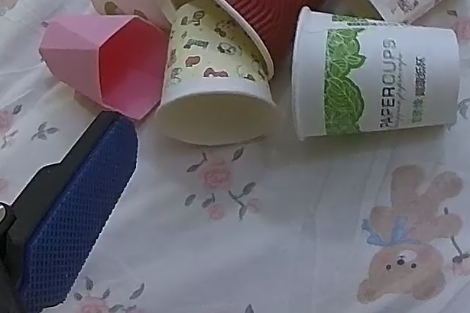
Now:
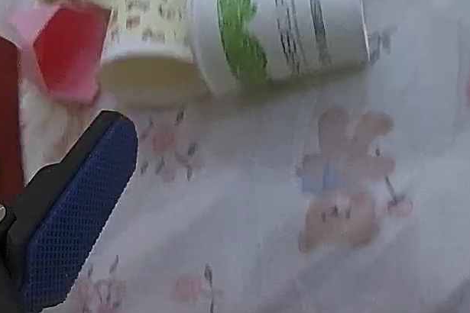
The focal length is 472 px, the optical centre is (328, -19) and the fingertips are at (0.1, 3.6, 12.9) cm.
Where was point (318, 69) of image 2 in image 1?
[403, 127]
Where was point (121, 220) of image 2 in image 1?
[152, 248]
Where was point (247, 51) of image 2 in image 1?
[347, 100]
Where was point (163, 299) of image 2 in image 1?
out of view
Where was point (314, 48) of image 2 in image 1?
[410, 106]
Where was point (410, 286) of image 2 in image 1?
out of view
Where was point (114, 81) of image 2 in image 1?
[178, 108]
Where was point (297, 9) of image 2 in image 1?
[403, 67]
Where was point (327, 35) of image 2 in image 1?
[425, 96]
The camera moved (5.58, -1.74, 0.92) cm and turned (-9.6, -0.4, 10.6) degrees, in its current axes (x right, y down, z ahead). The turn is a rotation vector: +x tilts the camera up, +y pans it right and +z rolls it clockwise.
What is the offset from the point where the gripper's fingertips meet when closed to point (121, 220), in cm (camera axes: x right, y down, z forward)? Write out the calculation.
In image 1: (152, 248)
Lens distortion: too large to triangulate
Depth by eye ≈ 24.8 cm
Right of the camera ≈ -13.0 cm
Down from the camera ≈ 15.0 cm
From the fingertips = (right, down, depth) - fingertips = (-13.0, 15.0, 24.8) - (0.1, 3.6, 12.9) = (-13.1, 11.4, 11.9) cm
Is that point where the fingertips would close? no
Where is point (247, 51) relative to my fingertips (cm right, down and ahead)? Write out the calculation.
In image 1: (347, 100)
Lens distortion: small
With the camera's turn undone = (347, 100) rotated by (9.6, 0.4, -10.6) degrees = (364, 13)
Shift in x = 364 - 247 = 117 px
Pixels from centre = 364 - 328 = 36 px
Depth = (focal length · move right - pixels from centre · move ahead) / shift = (472 · 5.58 - 36 · 0.92) / 117 = (2633.76 - 33.12) / 117 = 2600.64 / 117 = 22.2 cm
Right of the camera = (x - centre x) · depth / focal length = (247 - 328) · 22.2 / 472 = -3.8 cm
Down from the camera = (y - centre y) · depth / focal length = (51 - (-19)) · 22.2 / 472 = 3.3 cm
From the fingertips = (right, down, depth) - fingertips = (-3.8, 3.3, 22.2) - (0.1, 3.6, 12.9) = (-3.9, -0.3, 9.3) cm
Is that point where the fingertips would close? no
